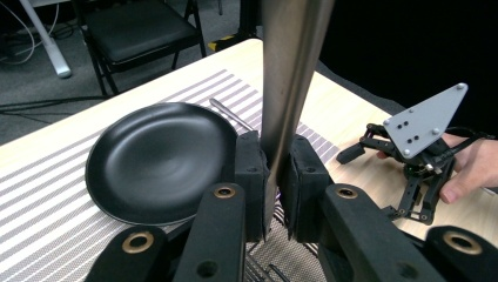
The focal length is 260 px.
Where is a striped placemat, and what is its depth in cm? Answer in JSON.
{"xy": [58, 232], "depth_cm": 30.4}
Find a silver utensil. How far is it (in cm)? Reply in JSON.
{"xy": [213, 101], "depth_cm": 46.0}
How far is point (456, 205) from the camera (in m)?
0.351
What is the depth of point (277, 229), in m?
0.315
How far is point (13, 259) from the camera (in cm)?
28.4
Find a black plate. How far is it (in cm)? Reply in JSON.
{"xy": [161, 154], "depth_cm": 37.5}
